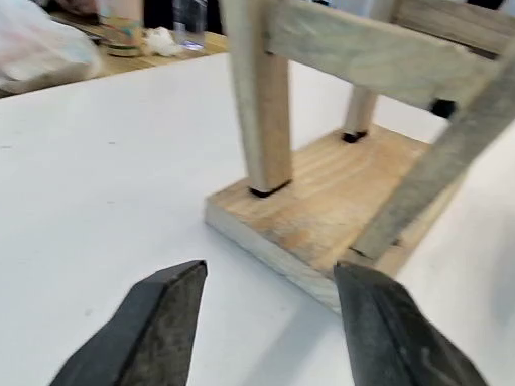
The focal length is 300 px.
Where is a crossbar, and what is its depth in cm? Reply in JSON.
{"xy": [374, 55], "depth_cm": 12.0}
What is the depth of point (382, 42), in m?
0.12
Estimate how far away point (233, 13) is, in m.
0.14
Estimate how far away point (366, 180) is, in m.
0.26
